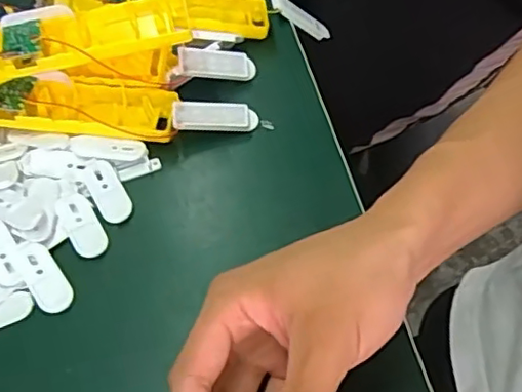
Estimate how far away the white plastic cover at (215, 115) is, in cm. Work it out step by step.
Opposite edges: (172, 115), (258, 117)
Actual span ≈ 6.0 cm
Span in the image = √((258 − 172)² + (117 − 115)²) = 86 px
Focal length ≈ 630 px
Depth = focal length × actual span / span in the image = 630 × 6.0 / 86 = 44.0 cm
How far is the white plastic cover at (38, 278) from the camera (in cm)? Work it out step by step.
Opposite edges: (21, 244), (63, 311)
Actual span ≈ 4.6 cm
Span in the image = √((63 − 21)² + (311 − 244)²) = 79 px
Depth = focal length × actual span / span in the image = 630 × 4.6 / 79 = 36.7 cm
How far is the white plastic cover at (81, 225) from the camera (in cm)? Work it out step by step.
Opposite edges: (66, 196), (96, 257)
Actual span ≈ 4.3 cm
Span in the image = √((96 − 66)² + (257 − 196)²) = 68 px
Depth = focal length × actual span / span in the image = 630 × 4.3 / 68 = 39.8 cm
